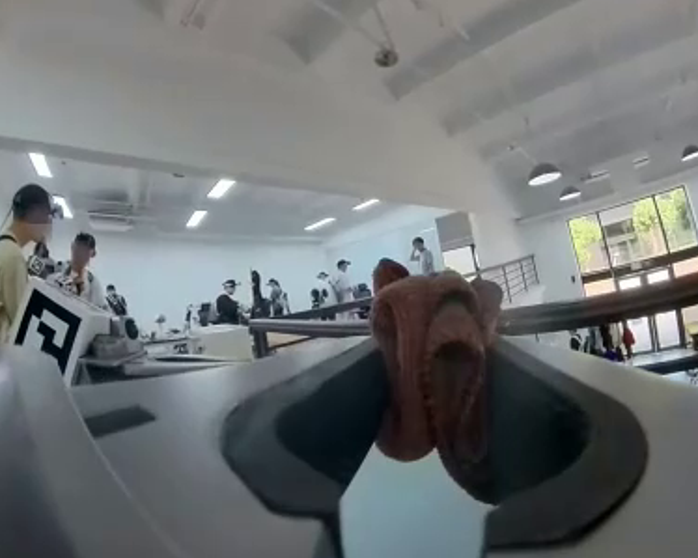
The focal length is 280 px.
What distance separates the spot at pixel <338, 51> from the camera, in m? 2.572 m
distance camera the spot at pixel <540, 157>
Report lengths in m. 4.790 m
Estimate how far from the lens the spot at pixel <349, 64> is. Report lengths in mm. 2826 mm
